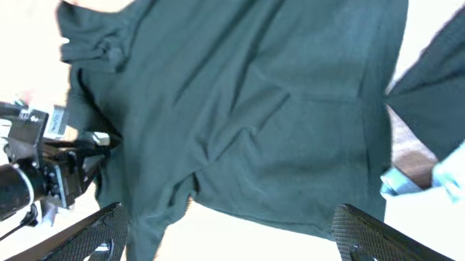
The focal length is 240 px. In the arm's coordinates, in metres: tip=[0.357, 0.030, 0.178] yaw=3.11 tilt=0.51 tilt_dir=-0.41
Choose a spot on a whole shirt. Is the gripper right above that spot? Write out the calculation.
Whole shirt: at (253, 124)
Spot straight below the gripper: (311, 124)
Offset right in the image ≈ -0.069 m
Offset up in the image ≈ -0.007 m
Image right, in the arm's axes = (cos(yaw), sin(yaw)) = (cos(3.11), sin(3.11)) = (-1.000, 0.032)
Image up, in the arm's axes = (-sin(yaw), cos(yaw)) = (-0.032, -1.000)
Move = offset right · image right + offset up · image up = -0.069 · (-1.000, 0.032) + (-0.007) · (-0.032, -1.000) = (0.069, 0.005) m
New position = tip + move = (0.357, 0.030) + (0.069, 0.005) = (0.426, 0.035) m
Length of the move = √(0.069² + 0.005²) = 0.069 m
Lined up (within 0.02 m)? 0.069 ≥ 0.02, so no
